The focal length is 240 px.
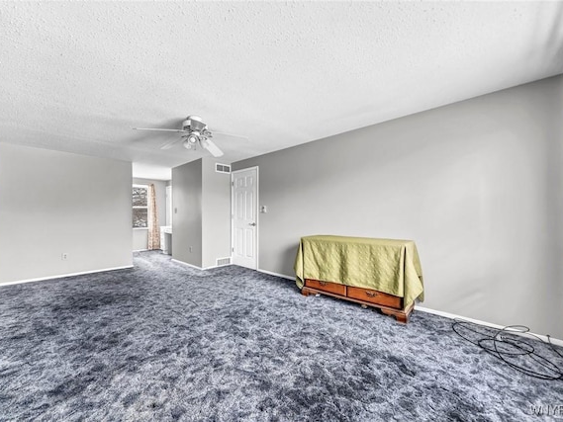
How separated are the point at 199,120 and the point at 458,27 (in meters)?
2.48

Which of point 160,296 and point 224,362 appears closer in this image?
point 224,362

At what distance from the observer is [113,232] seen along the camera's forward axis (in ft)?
16.0

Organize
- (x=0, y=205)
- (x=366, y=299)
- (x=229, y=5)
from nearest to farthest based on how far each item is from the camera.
(x=229, y=5) < (x=366, y=299) < (x=0, y=205)

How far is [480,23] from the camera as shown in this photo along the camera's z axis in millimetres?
1602

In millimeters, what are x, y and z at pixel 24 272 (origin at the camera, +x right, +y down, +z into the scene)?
(-4358, 1038, 3864)

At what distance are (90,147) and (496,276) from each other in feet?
19.5

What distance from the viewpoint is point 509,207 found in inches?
95.3

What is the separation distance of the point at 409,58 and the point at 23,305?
16.3 feet

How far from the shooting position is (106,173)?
15.7 ft

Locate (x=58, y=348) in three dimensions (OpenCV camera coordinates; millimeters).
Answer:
(-1932, 1191, 1991)

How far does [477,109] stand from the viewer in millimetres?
2574

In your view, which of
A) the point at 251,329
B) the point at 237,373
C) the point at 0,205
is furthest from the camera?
the point at 0,205

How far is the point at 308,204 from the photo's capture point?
13.3 feet

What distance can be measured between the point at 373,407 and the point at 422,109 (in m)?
2.93

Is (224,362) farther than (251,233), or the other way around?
(251,233)

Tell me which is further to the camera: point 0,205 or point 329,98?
point 0,205

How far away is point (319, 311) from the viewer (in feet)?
9.45

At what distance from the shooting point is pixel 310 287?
344 cm

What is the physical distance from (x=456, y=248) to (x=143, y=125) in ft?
13.3

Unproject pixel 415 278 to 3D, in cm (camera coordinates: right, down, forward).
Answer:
(142, 72, 263)

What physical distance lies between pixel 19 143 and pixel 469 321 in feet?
22.4

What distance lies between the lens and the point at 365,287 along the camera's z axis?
289cm
